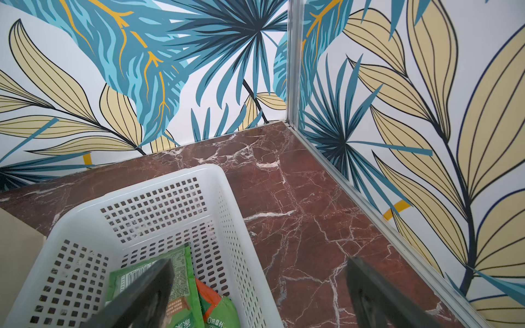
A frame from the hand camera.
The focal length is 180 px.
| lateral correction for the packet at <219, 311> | Left |
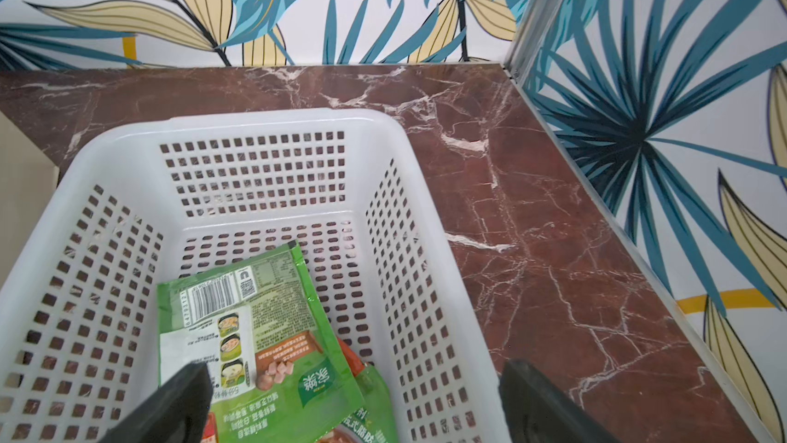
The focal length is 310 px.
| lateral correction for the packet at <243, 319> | Left |
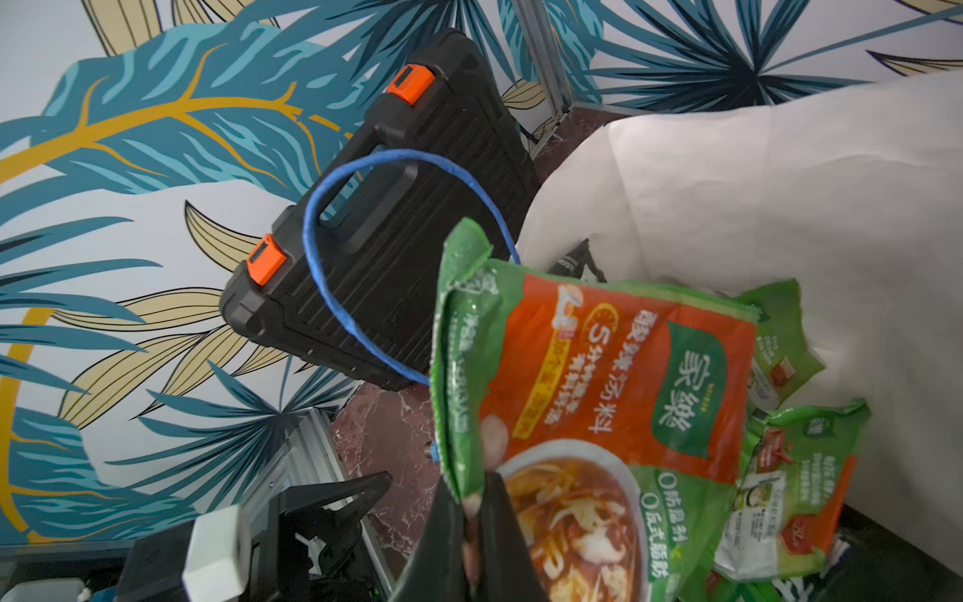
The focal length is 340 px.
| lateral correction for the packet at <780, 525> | Right |
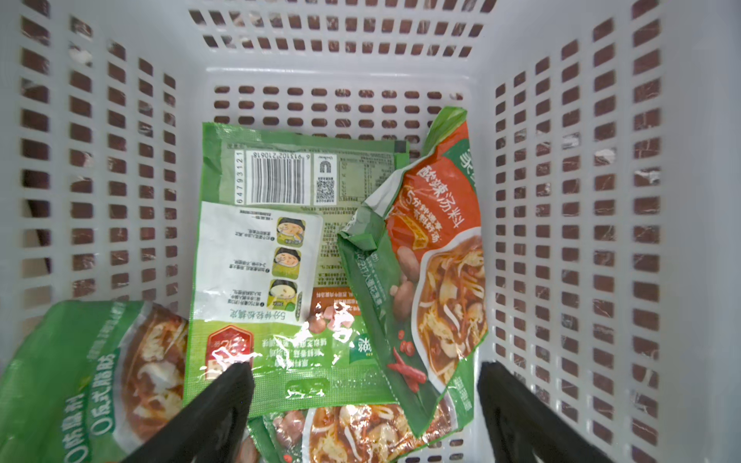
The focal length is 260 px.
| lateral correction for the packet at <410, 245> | Right |
